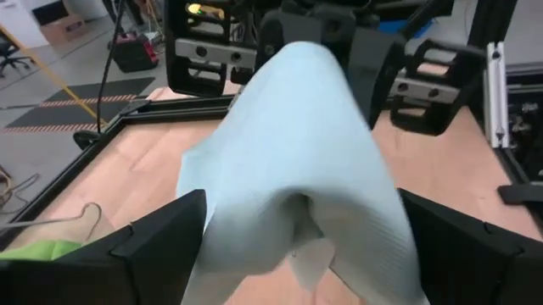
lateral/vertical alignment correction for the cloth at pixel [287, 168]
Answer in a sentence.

Pointing the fingers straight at the cloth at pixel [287, 168] calls for a shift of 0.6 cm left and 2.4 cm up.

